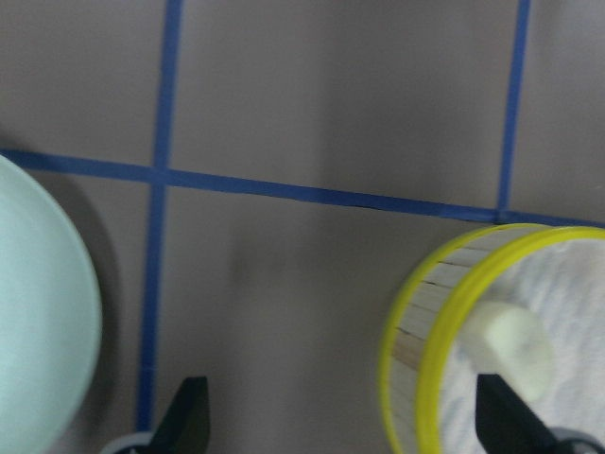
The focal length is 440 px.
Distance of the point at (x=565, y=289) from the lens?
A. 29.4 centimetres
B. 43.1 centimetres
A
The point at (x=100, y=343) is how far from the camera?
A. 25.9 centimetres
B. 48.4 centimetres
A
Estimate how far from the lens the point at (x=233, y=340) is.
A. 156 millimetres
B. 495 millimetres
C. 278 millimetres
C
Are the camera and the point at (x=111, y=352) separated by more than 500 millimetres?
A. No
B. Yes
A
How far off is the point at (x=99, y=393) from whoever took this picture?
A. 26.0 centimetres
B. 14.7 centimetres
A
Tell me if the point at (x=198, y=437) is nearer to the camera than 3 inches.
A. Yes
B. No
B
